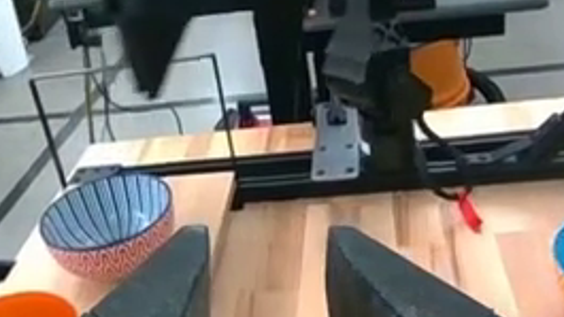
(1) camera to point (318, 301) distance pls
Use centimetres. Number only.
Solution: 61.1
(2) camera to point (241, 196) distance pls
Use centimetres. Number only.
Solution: 76.7
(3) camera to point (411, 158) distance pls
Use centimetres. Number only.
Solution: 74.0
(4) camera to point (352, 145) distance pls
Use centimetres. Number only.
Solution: 80.0
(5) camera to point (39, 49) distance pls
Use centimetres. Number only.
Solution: 434.2
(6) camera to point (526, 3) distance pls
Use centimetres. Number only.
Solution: 102.5
